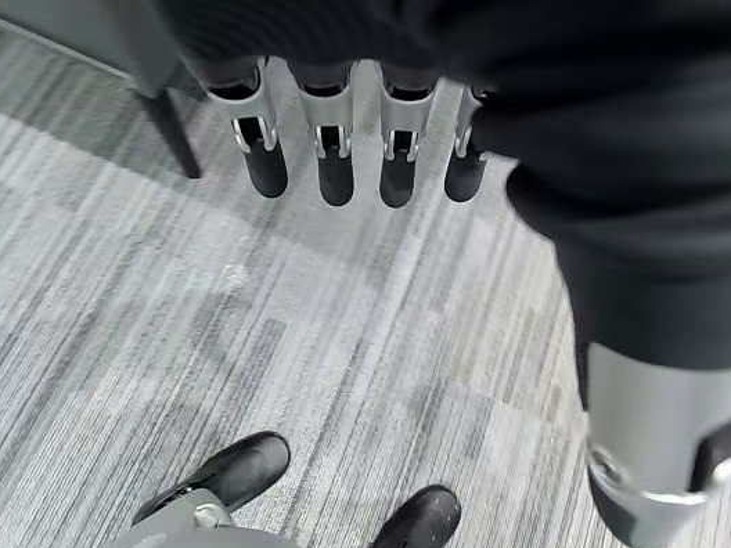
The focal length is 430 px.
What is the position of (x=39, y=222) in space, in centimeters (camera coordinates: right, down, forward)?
(-43.5, -6.9, 61.1)

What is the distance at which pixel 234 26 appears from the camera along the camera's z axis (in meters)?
0.076

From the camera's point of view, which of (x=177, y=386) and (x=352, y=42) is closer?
(x=352, y=42)

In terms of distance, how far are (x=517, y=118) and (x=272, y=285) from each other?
0.596 meters

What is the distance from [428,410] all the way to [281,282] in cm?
28.1

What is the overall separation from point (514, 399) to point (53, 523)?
61.3 cm

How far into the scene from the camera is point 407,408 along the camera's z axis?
2.013 ft

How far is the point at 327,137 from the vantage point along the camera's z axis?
0.533ft

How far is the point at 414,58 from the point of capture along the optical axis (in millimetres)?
72

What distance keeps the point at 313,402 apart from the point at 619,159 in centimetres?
59.4

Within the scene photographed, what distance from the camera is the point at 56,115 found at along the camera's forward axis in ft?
2.116

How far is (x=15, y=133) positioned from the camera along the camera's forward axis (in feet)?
2.075

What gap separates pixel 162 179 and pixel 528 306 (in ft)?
1.904

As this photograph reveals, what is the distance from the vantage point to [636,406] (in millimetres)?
68

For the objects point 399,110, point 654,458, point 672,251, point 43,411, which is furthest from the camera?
point 43,411

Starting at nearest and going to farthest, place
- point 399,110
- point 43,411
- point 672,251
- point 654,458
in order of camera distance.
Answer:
point 672,251 → point 654,458 → point 399,110 → point 43,411

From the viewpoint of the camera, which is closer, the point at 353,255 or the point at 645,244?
the point at 645,244

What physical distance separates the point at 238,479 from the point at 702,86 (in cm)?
56.7

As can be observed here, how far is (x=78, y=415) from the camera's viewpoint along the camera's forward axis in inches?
22.28

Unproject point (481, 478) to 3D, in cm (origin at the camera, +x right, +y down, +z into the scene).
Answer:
(16.4, 29.1, 60.2)

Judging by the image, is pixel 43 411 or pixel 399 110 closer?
pixel 399 110

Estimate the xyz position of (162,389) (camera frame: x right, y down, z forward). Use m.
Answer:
(-0.264, 0.152, 0.584)

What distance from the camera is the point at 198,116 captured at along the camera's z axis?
2.201 feet
